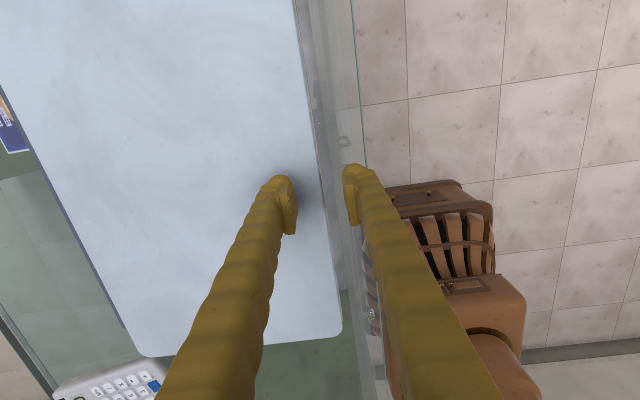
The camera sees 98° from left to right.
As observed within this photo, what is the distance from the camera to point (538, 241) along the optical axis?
4.705 ft

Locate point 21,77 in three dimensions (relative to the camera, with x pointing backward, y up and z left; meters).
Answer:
(-0.215, 0.094, 0.230)

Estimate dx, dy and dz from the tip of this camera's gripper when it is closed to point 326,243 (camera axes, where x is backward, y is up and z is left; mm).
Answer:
(-34, -46, -7)

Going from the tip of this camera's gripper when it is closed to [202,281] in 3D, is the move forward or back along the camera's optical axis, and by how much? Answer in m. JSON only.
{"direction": "forward", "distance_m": 0.050}

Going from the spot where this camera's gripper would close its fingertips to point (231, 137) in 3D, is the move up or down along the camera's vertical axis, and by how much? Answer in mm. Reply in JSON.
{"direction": "up", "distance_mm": 47}

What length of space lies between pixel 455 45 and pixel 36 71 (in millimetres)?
1285

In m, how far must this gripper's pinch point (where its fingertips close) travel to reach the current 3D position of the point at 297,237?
0.06

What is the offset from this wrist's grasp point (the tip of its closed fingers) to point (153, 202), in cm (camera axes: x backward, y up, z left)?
(-1.9, -0.7, 15.0)

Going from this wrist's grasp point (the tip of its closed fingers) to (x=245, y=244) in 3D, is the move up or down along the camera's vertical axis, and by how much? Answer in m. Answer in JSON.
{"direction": "down", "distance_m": 0.027}

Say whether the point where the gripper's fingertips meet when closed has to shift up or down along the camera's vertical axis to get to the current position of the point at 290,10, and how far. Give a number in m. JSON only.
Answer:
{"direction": "up", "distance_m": 0.131}

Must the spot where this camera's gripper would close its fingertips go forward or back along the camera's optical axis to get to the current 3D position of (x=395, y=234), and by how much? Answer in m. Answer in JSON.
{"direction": "back", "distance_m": 0.107}

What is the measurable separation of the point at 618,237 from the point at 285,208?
198.1 centimetres

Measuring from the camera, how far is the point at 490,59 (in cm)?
113.3

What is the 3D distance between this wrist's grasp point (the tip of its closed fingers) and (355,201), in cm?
4.4

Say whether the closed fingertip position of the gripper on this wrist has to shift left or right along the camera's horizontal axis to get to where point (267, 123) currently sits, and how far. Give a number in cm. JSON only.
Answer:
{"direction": "left", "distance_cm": 4.2}

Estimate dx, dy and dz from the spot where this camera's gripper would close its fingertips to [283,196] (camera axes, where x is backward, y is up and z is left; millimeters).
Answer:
(37, -2, 25)

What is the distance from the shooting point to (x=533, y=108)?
120.1cm

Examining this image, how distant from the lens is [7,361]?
68.36 inches

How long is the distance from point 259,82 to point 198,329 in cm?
18.4

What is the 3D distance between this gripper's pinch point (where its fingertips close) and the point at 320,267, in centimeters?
8.4
